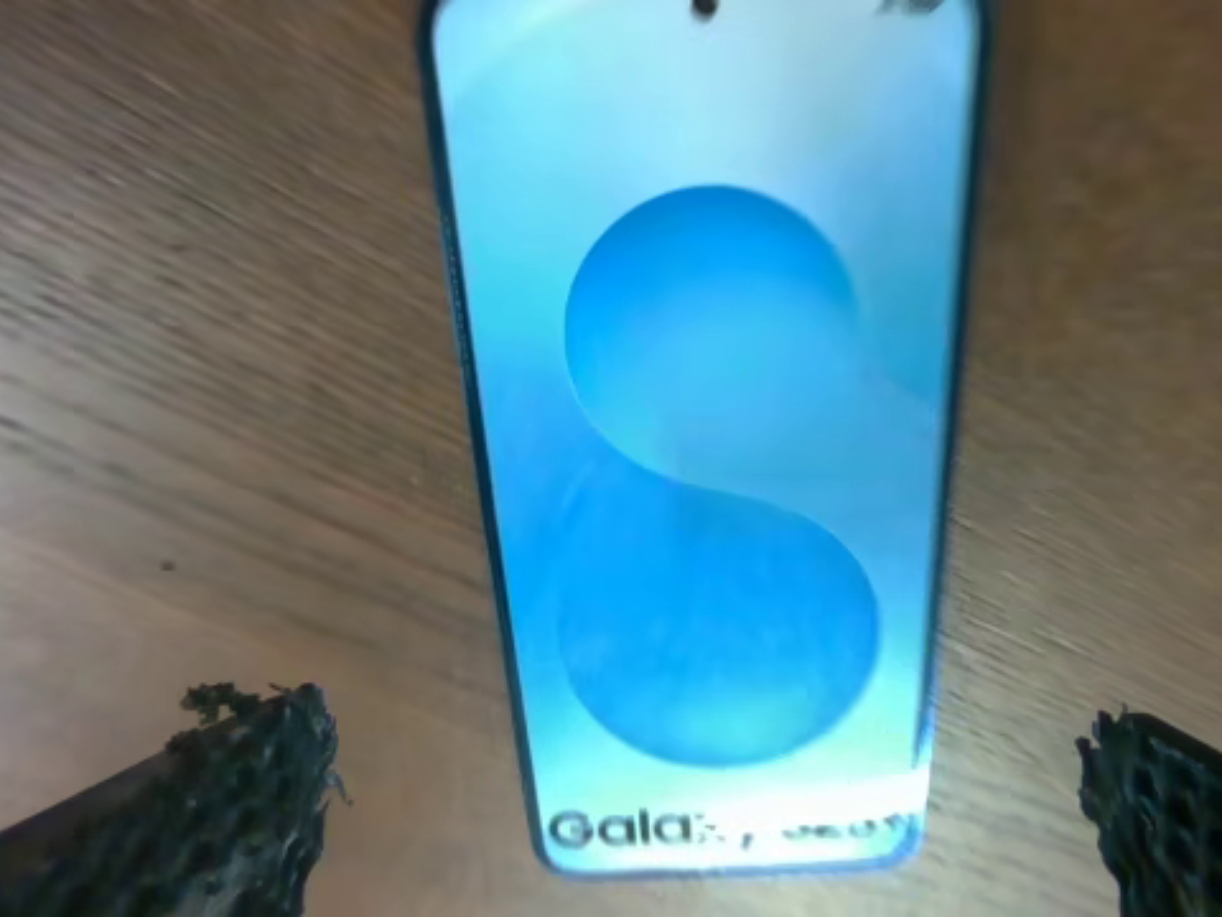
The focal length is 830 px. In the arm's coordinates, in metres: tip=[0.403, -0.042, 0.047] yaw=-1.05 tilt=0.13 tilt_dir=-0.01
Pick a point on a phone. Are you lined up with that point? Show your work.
Phone: at (706, 151)
Going straight down, the gripper lands at: (704, 568)
Gap right in the picture: about 0.000 m
Gap up in the picture: about 0.066 m
Picture right, in the arm's axes = (cos(yaw), sin(yaw)) = (cos(-1.05), sin(-1.05)) = (0.498, -0.867)
Picture up, in the arm's axes = (-sin(yaw), cos(yaw)) = (0.867, 0.498)
Move = gap right * picture right + gap up * picture up = 0.000 * (0.498, -0.867) + 0.066 * (0.867, 0.498) = (0.057, 0.033) m
New position = tip + move = (0.403, -0.042) + (0.057, 0.033) = (0.460, -0.009) m
Length of the move = sqrt(0.057^2 + 0.033^2) = 0.066 m
Lined up (within 0.02 m)? 0.066 >= 0.02, so no
